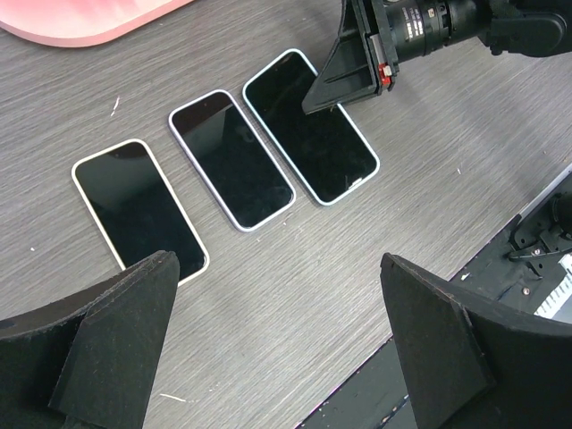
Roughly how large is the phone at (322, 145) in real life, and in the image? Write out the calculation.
True size ≈ 17.5 cm
Endpoints: (266, 67), (354, 189)
Size in pixels = √((354 − 266)² + (189 − 67)²) = 150 px
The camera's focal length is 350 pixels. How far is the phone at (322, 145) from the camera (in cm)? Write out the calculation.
Depth = focal length × true size ÷ size in pixels = 350 × 17.5 ÷ 150 = 40.8 cm
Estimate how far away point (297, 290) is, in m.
0.373
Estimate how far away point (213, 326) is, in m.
0.344
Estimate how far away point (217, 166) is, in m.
0.364
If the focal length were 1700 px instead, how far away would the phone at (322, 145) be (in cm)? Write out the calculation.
Depth = focal length × true size ÷ size in pixels = 1700 × 17.5 ÷ 150 = 198.3 cm
